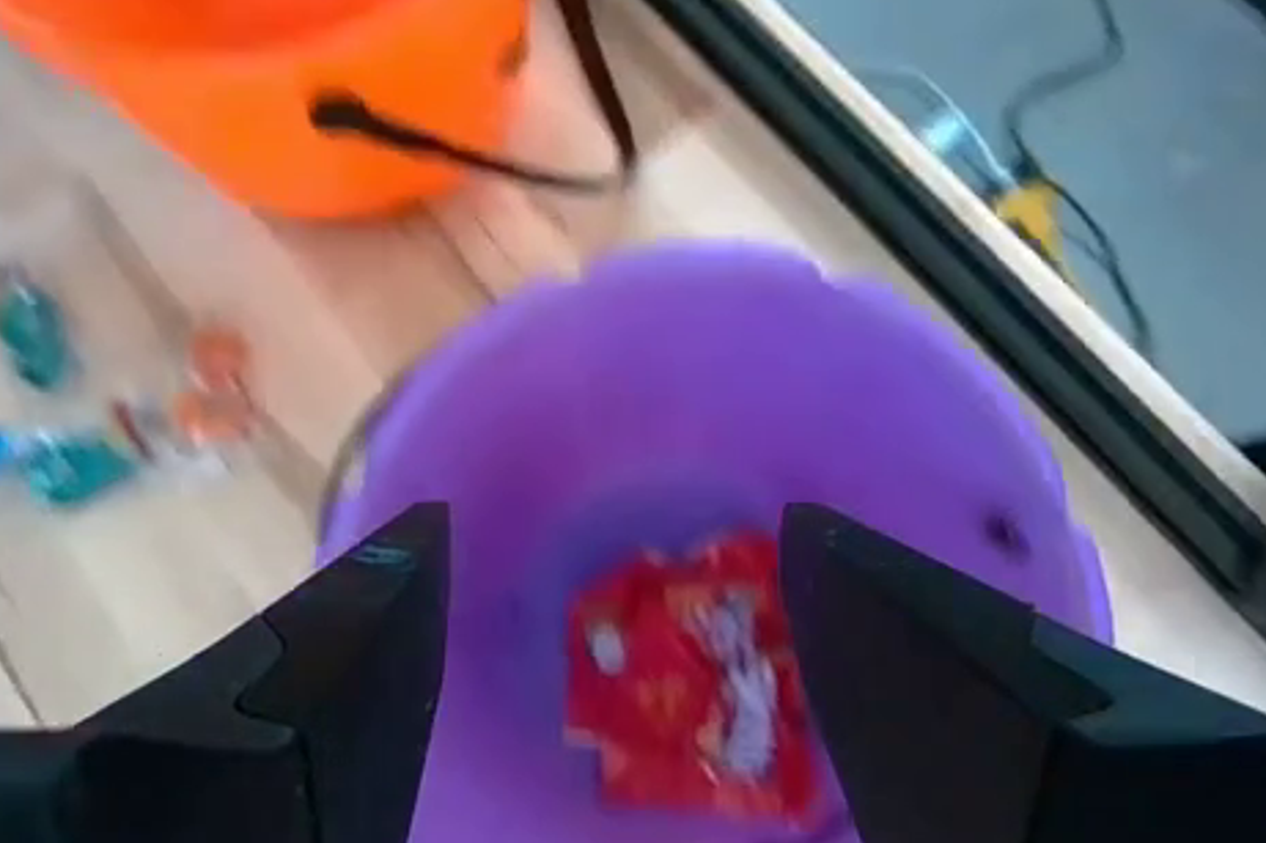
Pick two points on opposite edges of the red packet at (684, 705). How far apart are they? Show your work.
Real span: about 8.5 cm
Opposite edges: (654, 554), (707, 815)
Span in the image = sqrt((707 - 654)^2 + (815 - 554)^2) = 266 px
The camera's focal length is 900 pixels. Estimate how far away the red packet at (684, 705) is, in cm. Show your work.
Distance = focal length * real span / span in the image = 900 * 8.5 / 266 = 28.8 cm
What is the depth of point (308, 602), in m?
0.077
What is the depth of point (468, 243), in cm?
35.8
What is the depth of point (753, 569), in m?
0.306
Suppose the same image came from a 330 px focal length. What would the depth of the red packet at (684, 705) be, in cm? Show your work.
Distance = focal length * real span / span in the image = 330 * 8.5 / 266 = 10.5 cm
